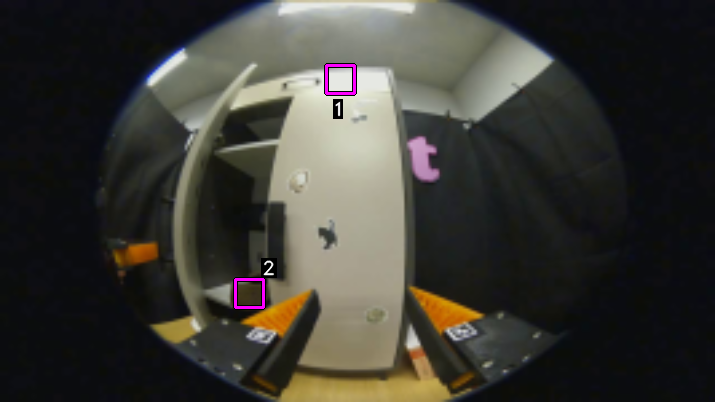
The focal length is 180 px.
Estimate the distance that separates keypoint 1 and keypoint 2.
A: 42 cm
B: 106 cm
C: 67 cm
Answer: C
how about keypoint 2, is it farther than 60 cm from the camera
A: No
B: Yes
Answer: A
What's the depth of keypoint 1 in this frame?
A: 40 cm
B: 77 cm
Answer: A
